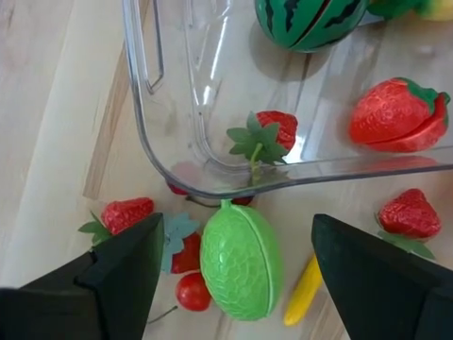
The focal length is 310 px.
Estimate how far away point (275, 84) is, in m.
0.214
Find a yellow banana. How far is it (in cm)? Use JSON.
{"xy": [310, 282], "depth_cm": 20.3}
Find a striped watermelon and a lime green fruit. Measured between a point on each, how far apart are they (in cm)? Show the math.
Striped watermelon: at (306, 25), depth ≈ 16.3 cm
Lime green fruit: at (241, 261), depth ≈ 17.3 cm
Gap in the image plane ≈ 13.4 cm
Depth gap = 17.3 - 16.3 = 1.0 cm
Straight-line distance = sqrt(gap in the image plane^2 + depth gap^2) = sqrt(13.4^2 + 1.0^2) = 13.4 cm
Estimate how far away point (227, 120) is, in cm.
21.6
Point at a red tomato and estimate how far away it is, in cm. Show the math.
Pixel: (192, 294)
Opposite edges: (184, 275), (200, 311)
Span in the image = sqrt((200 - 184)^2 + (311 - 275)^2) = 39 px
Actual span ≈ 2.5 cm
Depth = focal length * actual span / span in the image = 310 * 2.5 / 39 = 19.9 cm
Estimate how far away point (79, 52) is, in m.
0.223
